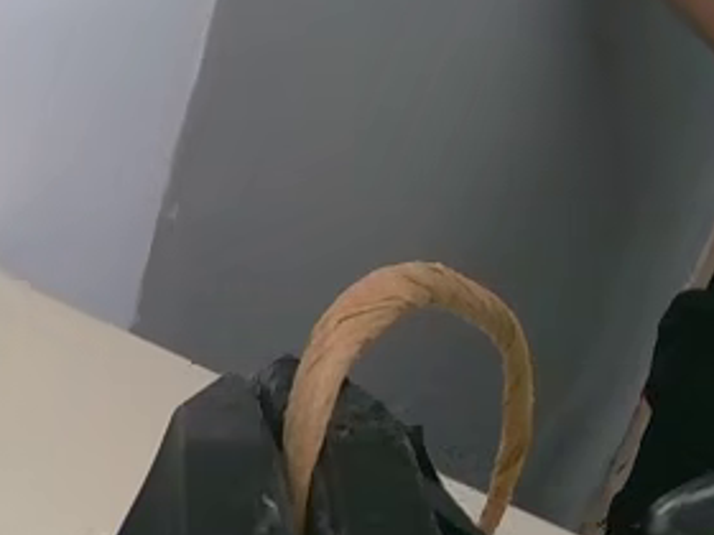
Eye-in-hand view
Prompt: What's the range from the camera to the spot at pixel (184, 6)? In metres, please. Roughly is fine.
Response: Estimated at 1.03 metres.

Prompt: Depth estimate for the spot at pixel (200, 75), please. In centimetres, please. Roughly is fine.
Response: I'd say 111 centimetres.

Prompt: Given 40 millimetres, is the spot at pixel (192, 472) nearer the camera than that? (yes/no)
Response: no

